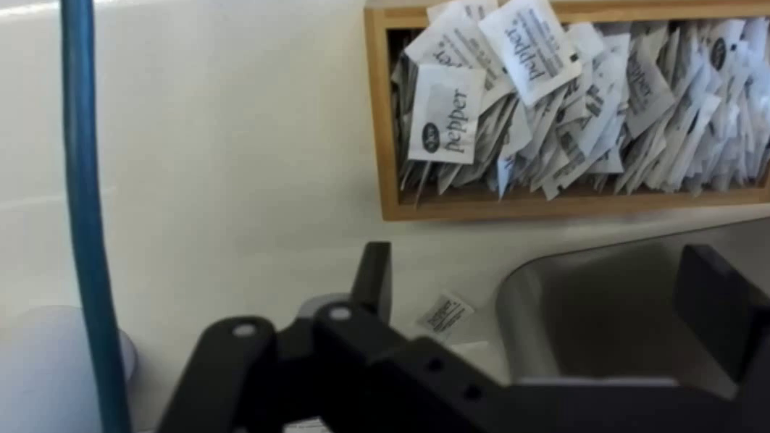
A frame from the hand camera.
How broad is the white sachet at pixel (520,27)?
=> 2.5 centimetres
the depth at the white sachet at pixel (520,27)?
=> 19.5 centimetres
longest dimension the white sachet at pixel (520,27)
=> 3.8 centimetres
